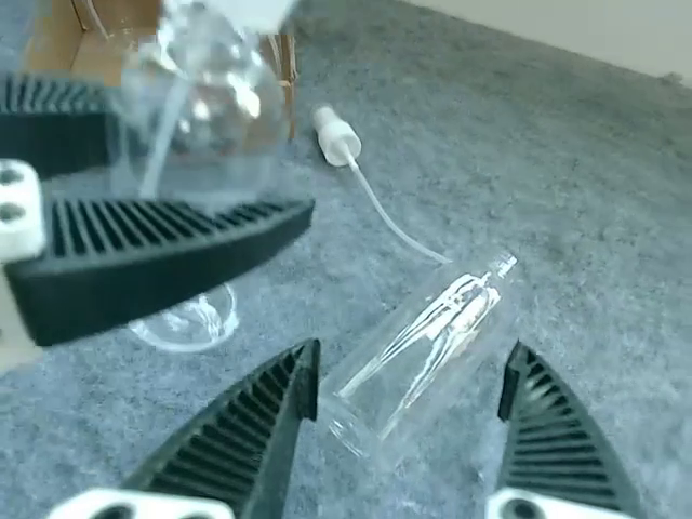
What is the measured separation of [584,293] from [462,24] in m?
0.274

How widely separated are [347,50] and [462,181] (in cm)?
16.0

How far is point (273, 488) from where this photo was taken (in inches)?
3.56

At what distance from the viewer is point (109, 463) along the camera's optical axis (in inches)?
7.37

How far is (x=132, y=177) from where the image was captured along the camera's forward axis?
4.40 inches

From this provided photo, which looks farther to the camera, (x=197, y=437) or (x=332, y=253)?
(x=332, y=253)

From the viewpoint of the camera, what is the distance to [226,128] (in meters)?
0.106

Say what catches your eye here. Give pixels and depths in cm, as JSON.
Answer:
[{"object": "bare bottle", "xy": [422, 331], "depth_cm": 23.1}]

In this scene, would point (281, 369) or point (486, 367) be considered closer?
point (281, 369)

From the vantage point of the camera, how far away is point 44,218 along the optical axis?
9.4 cm

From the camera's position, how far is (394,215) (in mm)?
276

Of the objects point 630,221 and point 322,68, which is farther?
point 322,68

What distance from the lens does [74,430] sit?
0.636 feet

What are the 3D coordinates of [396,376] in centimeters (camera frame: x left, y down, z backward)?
(-1.7, 5.2, -21.6)

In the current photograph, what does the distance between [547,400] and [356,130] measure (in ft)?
0.827

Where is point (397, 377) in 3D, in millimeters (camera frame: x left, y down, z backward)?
(-17, 52, -216)

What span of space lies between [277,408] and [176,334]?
0.138 m

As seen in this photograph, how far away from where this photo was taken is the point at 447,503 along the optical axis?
186 mm
